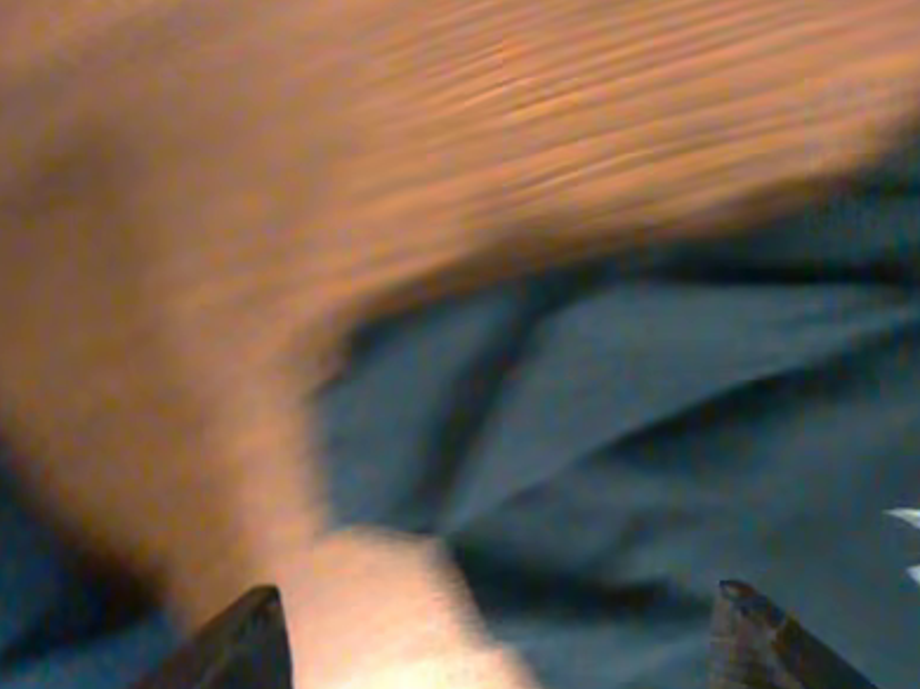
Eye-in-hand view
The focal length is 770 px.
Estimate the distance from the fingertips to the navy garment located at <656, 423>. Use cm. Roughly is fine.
11 cm
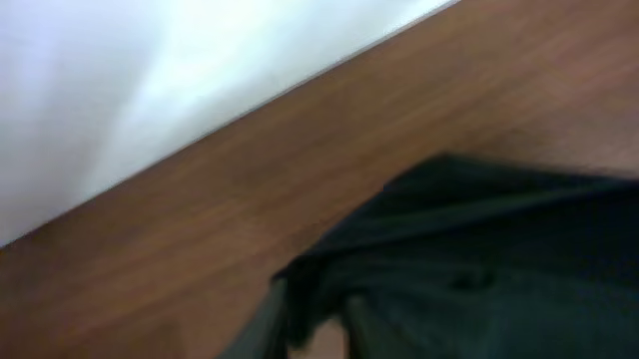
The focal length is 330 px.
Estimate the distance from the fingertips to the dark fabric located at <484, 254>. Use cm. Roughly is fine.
24 cm
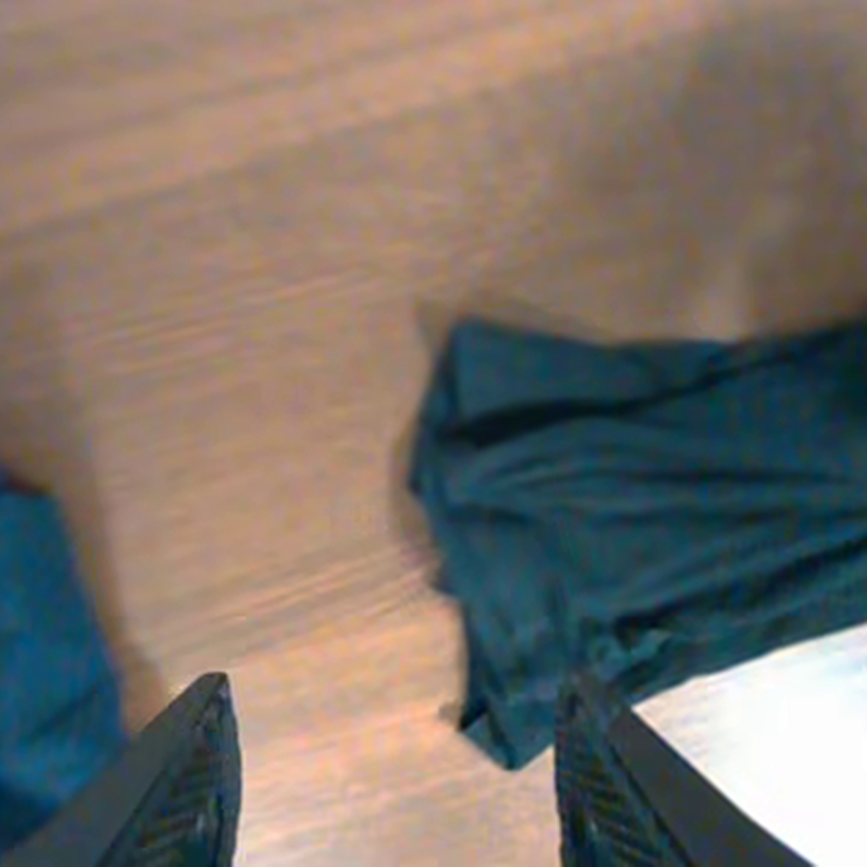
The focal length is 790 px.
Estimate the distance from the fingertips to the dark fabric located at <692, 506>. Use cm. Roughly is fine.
37 cm
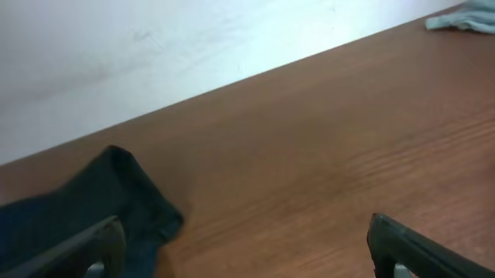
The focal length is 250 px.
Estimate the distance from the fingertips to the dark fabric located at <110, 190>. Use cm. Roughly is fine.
29 cm
